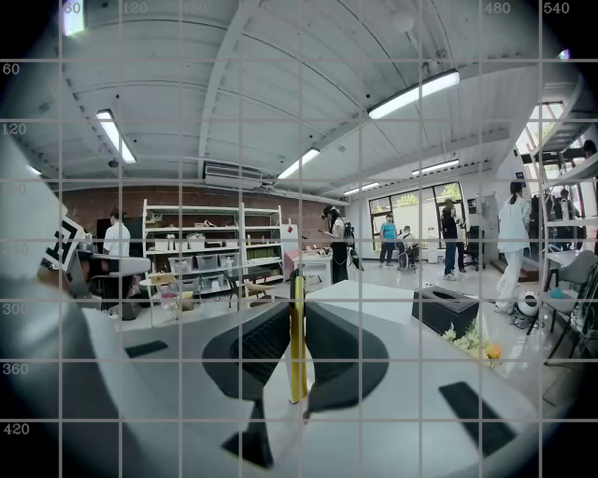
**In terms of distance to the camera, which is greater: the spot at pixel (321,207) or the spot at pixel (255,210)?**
Looks like the spot at pixel (321,207).

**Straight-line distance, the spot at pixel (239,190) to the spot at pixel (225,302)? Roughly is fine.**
They're about 2.8 metres apart.

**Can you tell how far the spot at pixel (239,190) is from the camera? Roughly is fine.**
Depth: 3.6 metres.

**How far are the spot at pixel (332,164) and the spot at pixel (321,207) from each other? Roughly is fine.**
It comes to 2.2 metres.

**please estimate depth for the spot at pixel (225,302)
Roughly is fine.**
It's roughly 2.3 metres from the lens.

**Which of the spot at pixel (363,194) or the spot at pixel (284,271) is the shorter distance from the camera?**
It's the spot at pixel (284,271).

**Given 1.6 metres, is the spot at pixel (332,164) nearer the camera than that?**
No.

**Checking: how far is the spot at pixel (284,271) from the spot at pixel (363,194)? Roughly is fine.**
Just about 4.4 metres.

